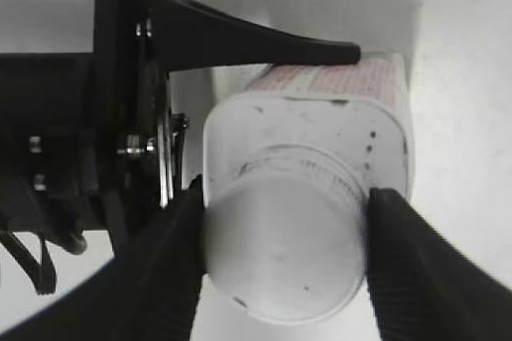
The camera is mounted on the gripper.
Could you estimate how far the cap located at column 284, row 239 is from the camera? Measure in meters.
0.104 m
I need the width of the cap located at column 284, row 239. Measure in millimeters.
35 mm
